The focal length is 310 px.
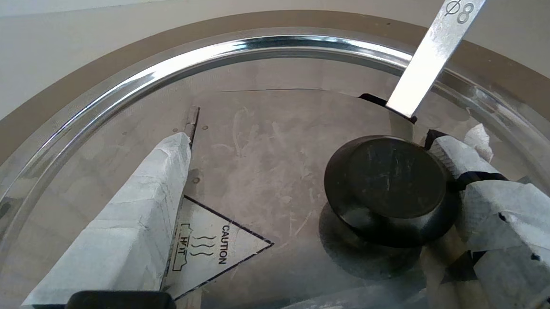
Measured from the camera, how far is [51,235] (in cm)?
11.8

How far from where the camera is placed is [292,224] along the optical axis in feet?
0.380

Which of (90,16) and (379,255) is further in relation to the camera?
(90,16)

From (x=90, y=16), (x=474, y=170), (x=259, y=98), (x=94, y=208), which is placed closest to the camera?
(x=474, y=170)

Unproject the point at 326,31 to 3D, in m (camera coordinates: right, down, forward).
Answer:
(0.032, -0.076, 0.188)

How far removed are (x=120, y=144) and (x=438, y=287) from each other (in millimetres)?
142

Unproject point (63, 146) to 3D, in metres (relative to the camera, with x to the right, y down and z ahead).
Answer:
(-0.096, -0.004, 0.141)

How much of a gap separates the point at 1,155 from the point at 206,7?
0.157 m

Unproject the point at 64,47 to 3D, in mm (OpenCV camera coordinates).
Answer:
(-138, -70, 204)

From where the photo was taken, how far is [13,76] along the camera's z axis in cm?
18.6

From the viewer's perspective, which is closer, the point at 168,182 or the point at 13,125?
the point at 168,182

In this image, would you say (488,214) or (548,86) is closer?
(488,214)

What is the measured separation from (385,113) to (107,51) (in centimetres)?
17.5

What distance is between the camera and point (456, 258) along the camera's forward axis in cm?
10.5

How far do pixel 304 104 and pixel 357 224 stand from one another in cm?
7.7

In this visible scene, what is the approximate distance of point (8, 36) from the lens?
8.43 inches

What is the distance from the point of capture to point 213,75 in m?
0.173

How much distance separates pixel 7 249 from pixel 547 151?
21.5 cm

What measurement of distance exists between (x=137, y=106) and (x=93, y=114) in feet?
0.066

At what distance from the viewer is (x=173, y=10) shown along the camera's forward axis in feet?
0.744

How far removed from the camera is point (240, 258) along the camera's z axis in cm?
10.9

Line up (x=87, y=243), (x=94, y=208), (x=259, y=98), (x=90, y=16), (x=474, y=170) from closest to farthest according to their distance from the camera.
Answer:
1. (x=87, y=243)
2. (x=474, y=170)
3. (x=94, y=208)
4. (x=259, y=98)
5. (x=90, y=16)

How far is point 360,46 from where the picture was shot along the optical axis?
0.179m
